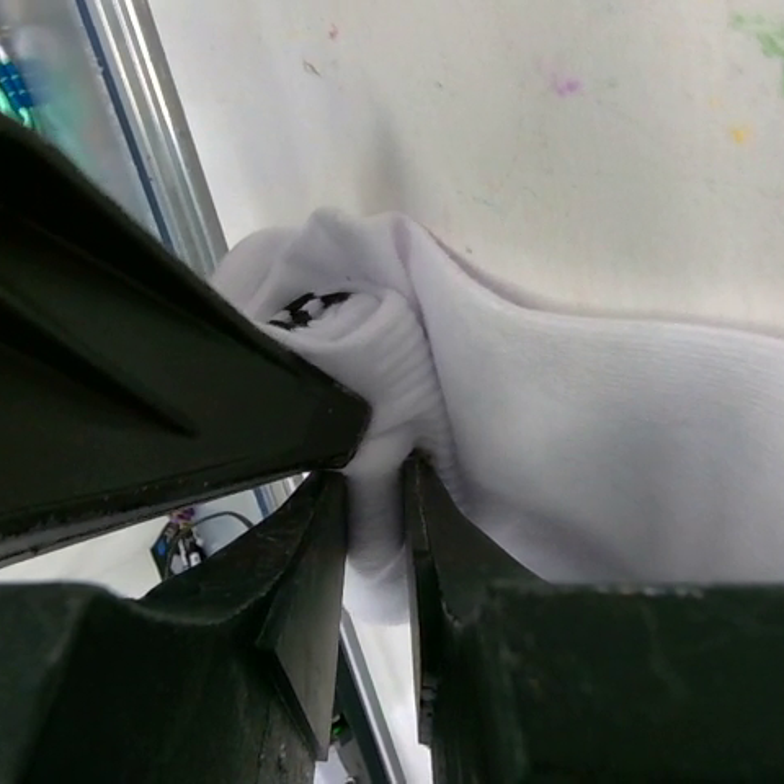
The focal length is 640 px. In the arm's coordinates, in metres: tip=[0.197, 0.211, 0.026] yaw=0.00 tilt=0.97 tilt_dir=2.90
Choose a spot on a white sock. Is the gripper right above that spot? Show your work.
White sock: pixel (600, 409)
Spot straight below the gripper: (445, 434)
Error right in the image: about 0.040 m
Error up in the image: about 0.036 m
Image right, in the arm's axes = (cos(yaw), sin(yaw)) = (cos(0.00), sin(0.00)) = (1.000, 0.000)
Image up, in the arm's axes = (-sin(yaw), cos(yaw)) = (0.000, 1.000)
Move = error right * image right + error up * image up = 0.040 * (1.000, 0.000) + 0.036 * (0.000, 1.000) = (0.040, 0.036) m
Goal = tip + move = (0.197, 0.211) + (0.040, 0.036) = (0.237, 0.247) m
Distance to move = sqrt(0.040^2 + 0.036^2) = 0.054 m
Lined up (within 0.02 m)? 0.054 >= 0.02, so no
